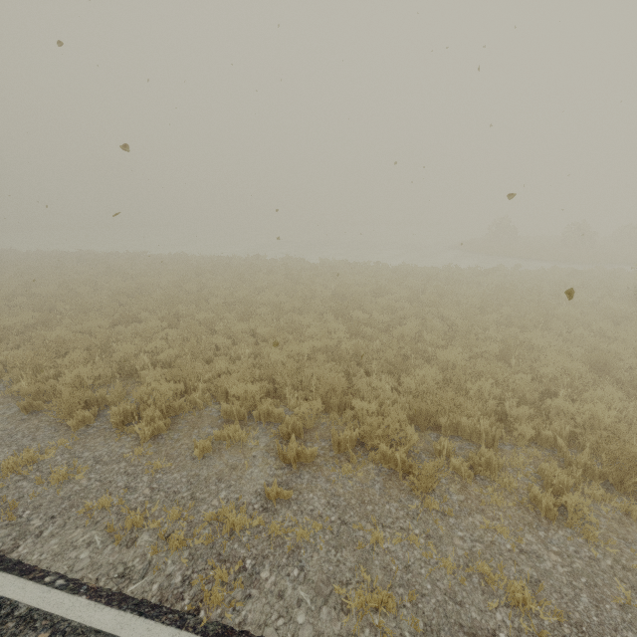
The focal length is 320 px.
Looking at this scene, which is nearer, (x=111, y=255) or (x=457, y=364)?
(x=457, y=364)

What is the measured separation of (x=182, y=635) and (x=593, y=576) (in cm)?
407

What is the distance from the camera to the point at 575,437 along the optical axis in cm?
552

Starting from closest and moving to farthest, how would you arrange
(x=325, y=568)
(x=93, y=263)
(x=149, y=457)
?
(x=325, y=568) < (x=149, y=457) < (x=93, y=263)

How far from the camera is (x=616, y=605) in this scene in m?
3.07

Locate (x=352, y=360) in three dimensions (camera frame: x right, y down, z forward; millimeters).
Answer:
(815, 1004, 7562)

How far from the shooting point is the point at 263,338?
30.2 feet

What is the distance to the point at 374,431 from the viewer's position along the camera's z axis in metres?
5.02

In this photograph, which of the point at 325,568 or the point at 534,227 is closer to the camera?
the point at 325,568

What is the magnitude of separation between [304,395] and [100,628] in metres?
4.23

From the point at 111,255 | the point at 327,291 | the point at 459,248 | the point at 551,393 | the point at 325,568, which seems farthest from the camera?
the point at 459,248

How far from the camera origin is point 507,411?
19.7 ft

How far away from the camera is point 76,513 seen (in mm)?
4031

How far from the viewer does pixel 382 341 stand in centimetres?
813

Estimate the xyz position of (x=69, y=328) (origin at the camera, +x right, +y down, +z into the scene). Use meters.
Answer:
(-7.55, 0.32, 9.65)

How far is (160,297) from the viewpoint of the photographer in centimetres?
1238

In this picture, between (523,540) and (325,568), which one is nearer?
(325,568)

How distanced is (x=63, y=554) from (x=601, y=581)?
5716 mm

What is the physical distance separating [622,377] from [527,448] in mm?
3395

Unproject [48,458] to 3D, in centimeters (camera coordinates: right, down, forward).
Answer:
(-418, 216, 492)

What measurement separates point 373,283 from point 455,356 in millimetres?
7371
